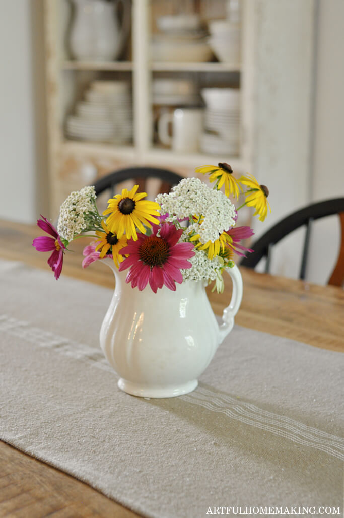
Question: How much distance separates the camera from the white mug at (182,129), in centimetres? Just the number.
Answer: 274.1

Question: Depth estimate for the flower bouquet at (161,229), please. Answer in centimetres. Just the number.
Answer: 138.4

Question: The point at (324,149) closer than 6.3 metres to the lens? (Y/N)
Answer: Y.

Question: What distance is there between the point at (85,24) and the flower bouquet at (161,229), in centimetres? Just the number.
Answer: 171.3

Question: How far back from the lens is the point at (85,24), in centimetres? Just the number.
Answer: 293.2

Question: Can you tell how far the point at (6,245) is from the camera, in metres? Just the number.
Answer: 2.056

